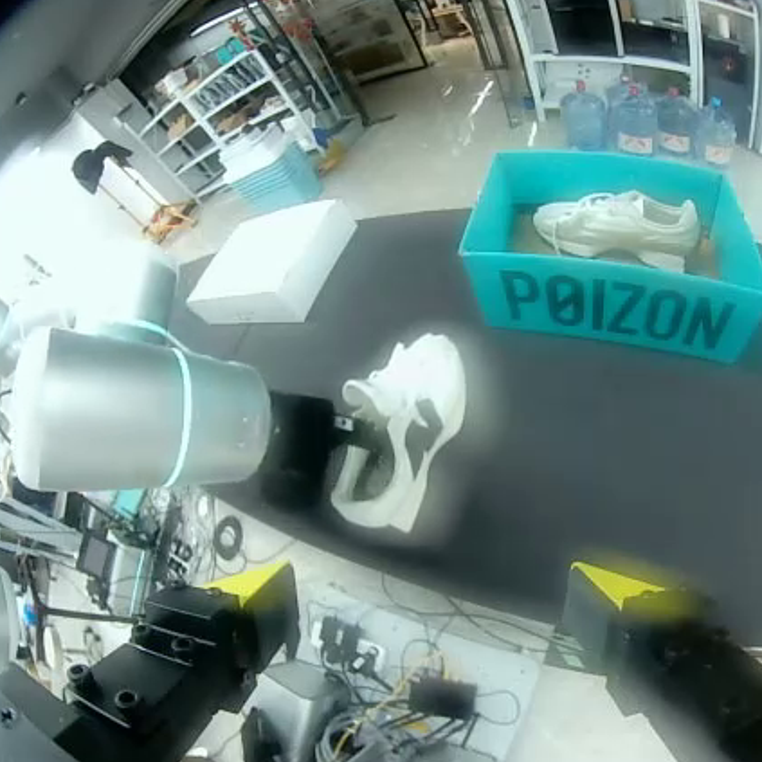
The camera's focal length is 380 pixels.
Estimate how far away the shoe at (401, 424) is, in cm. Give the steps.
True size ≈ 24.7 cm
Edges: (391, 525), (409, 346)
Apparent size = √((409 − 391)² + (525 − 346)²) = 180 px
Distance = focal length × true size / apparent size = 380 × 24.7 / 180 = 52.1 cm
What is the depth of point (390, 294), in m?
0.673
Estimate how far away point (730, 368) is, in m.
0.429
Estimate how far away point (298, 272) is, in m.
0.675
